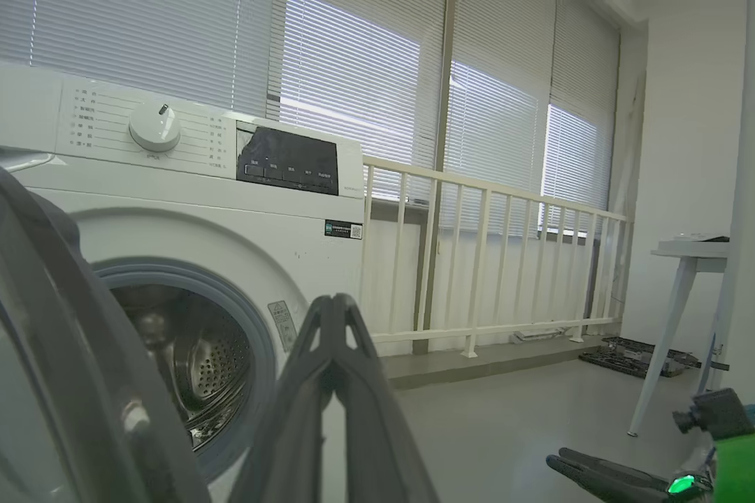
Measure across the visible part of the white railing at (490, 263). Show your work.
True span ~ 75.4 cm
Edge pixels: (484, 341), (497, 183)
Apparent span = sqrt((497 - 484)**2 + (341 - 183)**2) = 159 px
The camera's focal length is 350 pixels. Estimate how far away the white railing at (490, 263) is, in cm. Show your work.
Depth = focal length * true span / apparent span = 350 * 75.4 / 159 = 166.0 cm
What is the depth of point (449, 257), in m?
1.539
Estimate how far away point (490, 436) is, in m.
1.138
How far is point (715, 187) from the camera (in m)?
1.680
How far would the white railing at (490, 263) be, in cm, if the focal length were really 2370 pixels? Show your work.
Depth = focal length * true span / apparent span = 2370 * 75.4 / 159 = 1123.9 cm
